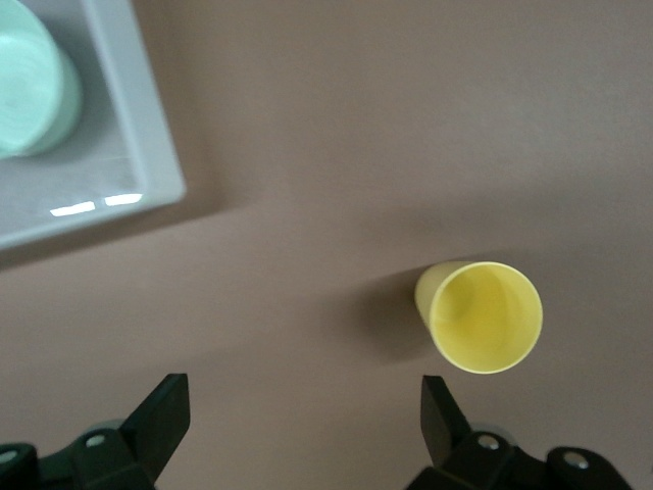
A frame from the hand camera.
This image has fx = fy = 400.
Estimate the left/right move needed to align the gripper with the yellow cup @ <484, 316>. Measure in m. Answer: right by 0.133
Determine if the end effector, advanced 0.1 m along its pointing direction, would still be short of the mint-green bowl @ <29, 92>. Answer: yes
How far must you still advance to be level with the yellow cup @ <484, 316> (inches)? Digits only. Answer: 5.9
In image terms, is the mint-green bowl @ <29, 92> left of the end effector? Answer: yes
